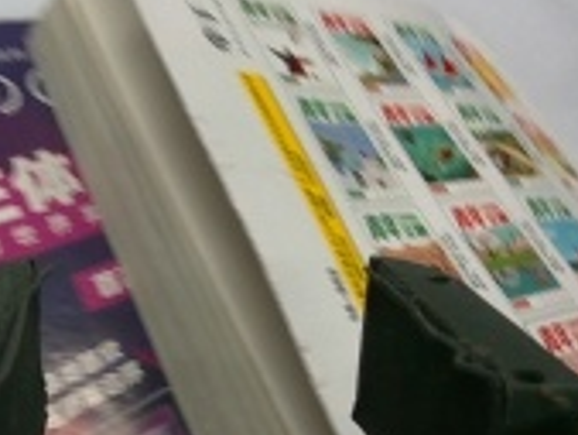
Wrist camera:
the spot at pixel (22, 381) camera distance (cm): 8
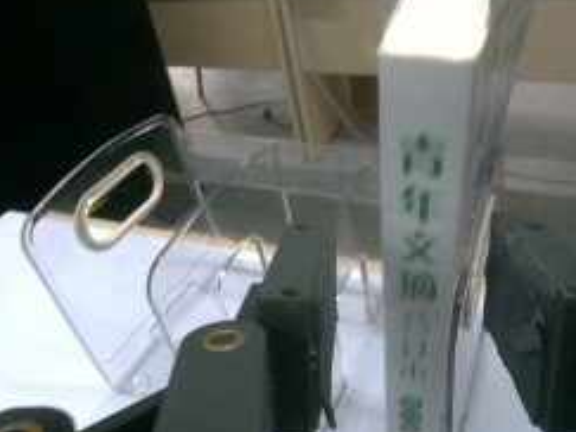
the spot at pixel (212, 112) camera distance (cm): 228
